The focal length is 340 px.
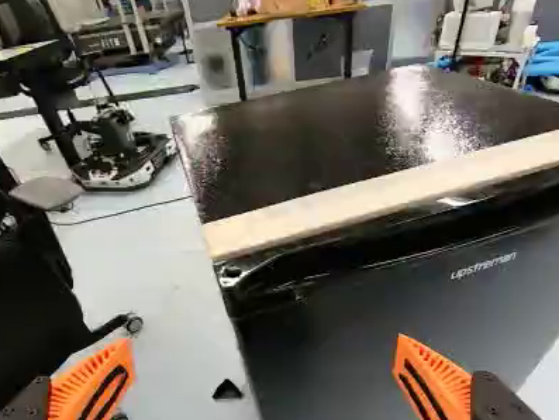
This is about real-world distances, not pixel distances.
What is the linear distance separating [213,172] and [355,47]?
3146 millimetres

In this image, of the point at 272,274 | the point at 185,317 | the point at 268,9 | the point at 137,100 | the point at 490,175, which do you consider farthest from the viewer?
the point at 137,100

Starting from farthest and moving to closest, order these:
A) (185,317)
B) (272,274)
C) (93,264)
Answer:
(93,264) → (185,317) → (272,274)

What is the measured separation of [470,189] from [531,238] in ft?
0.268

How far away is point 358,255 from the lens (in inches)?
10.17

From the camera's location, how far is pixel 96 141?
2.246 meters

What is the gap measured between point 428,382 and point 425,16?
350.2 cm

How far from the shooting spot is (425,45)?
10.400ft

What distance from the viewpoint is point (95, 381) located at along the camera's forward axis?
12.7 cm

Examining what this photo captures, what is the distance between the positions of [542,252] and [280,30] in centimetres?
318.4

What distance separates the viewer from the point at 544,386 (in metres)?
0.870

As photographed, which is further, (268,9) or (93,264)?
(268,9)

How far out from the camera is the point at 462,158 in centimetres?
34.2

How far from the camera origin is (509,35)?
2.421 m

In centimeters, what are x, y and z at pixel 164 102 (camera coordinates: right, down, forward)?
(-123.4, -111.7, 379.7)

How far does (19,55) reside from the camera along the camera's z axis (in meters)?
1.591

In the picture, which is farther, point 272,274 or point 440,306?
point 440,306

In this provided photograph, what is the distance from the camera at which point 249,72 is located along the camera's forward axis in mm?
3327

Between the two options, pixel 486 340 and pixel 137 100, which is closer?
pixel 486 340

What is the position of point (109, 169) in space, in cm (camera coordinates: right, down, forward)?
(-104.3, -23.7, 208.8)

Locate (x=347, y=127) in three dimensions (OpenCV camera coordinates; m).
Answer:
(0.081, -0.095, 0.432)

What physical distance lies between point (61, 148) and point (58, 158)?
2.310 feet

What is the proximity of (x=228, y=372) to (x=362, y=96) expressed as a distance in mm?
848
